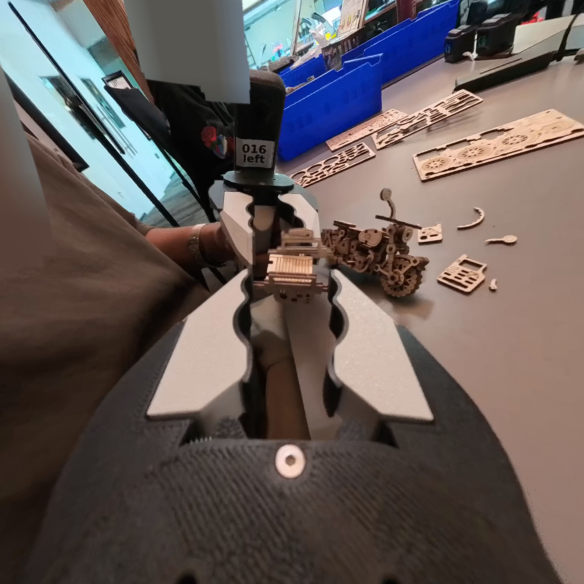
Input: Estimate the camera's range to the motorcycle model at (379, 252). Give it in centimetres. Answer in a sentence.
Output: Measured from the camera, the motorcycle model at (379, 252) is 23.1 centimeters away.
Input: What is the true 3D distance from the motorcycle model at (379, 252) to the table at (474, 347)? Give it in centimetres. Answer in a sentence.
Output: The vector from the motorcycle model at (379, 252) to the table at (474, 347) has a length of 10.6 centimeters.
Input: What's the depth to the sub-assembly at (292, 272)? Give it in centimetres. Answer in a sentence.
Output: In this image, the depth of the sub-assembly at (292, 272) is roughly 14.4 centimeters.
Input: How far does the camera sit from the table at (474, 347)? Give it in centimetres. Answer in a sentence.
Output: The range from the camera to the table at (474, 347) is 17.2 centimeters.
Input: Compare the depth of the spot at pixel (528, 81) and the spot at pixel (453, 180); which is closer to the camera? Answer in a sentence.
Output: For the spot at pixel (528, 81) versus the spot at pixel (453, 180), closer to the camera is the spot at pixel (453, 180).
